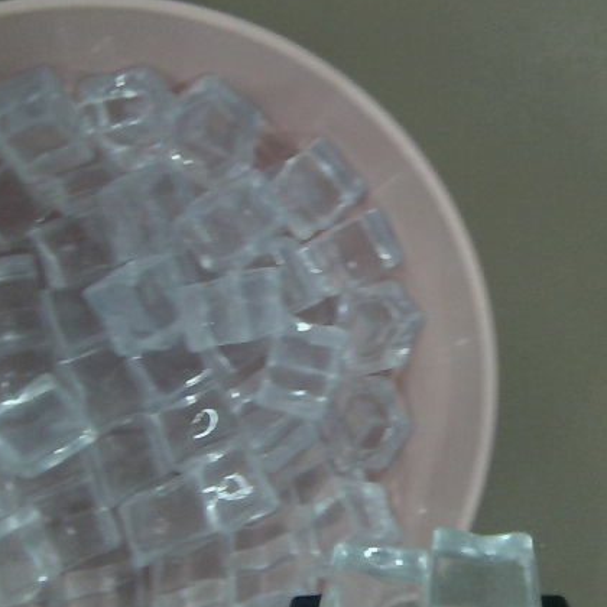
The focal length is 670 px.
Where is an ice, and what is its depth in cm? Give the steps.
Location: (28, 119)
Edges: (9, 78), (45, 172)
Size in the image = √((45 - 9)² + (172 - 78)²) = 101 px
Physical size ≈ 2.7 cm
Depth = focal length · physical size / size in the image = 670 · 2.7 / 101 = 17.9 cm
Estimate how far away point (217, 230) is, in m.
0.203
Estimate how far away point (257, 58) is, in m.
0.180
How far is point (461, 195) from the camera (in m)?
0.289
